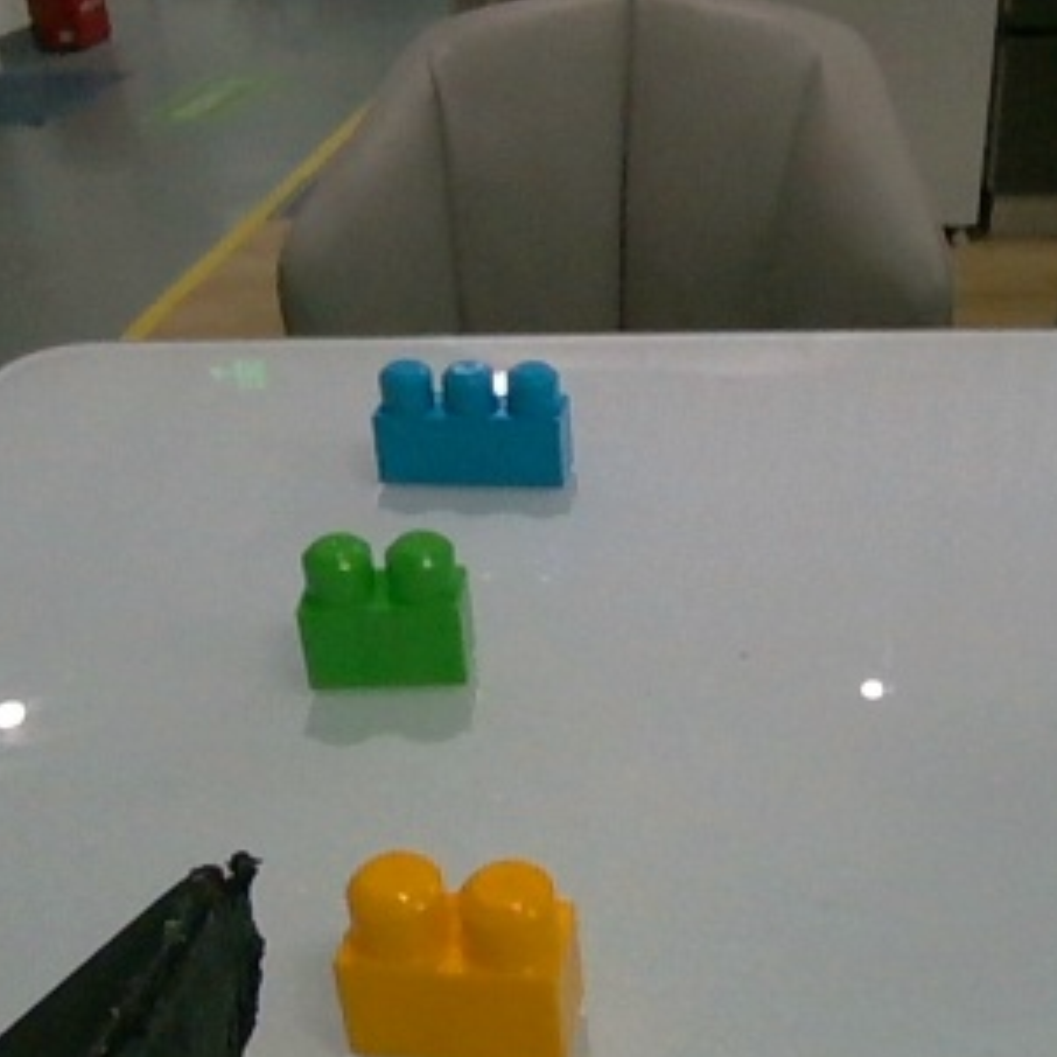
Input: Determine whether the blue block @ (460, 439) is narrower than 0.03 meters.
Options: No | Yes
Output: No
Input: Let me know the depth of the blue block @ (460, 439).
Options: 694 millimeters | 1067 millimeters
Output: 694 millimeters
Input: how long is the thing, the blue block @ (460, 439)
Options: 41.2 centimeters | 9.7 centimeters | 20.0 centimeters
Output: 9.7 centimeters
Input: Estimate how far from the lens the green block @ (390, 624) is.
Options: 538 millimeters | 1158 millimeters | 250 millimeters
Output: 538 millimeters
